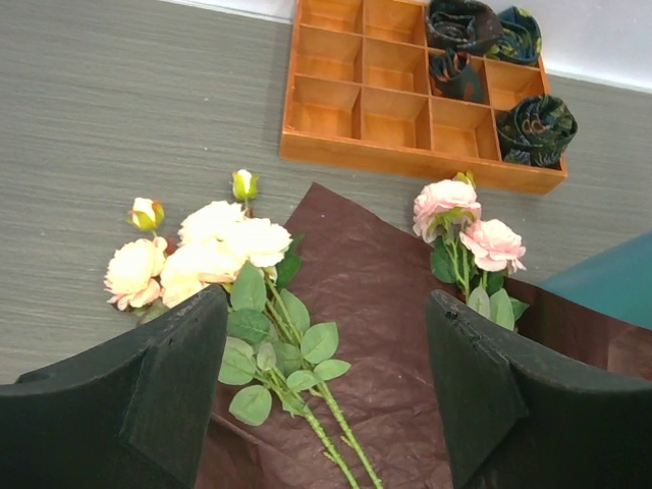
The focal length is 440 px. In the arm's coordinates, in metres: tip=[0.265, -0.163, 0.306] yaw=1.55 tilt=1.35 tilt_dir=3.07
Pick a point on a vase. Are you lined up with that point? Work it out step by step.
Vase: at (644, 282)
Spot straight below the gripper: (260, 403)
Offset right in the picture ~ 0.264 m
Offset up in the picture ~ 0.072 m
Picture right, in the arm's axes = (cos(yaw), sin(yaw)) = (cos(1.55), sin(1.55)) = (0.021, 1.000)
Picture up, in the arm's axes = (-sin(yaw), cos(yaw)) = (-1.000, 0.021)
Move = offset right * picture right + offset up * picture up = 0.264 * (0.021, 1.000) + 0.072 * (-1.000, 0.021) = (-0.066, 0.266) m
New position = tip + move = (0.265, -0.163) + (-0.066, 0.266) = (0.199, 0.103) m
Length of the move = sqrt((-0.066)**2 + 0.266**2) = 0.274 m
Lined up (within 0.02 m)? 0.274 >= 0.02, so no
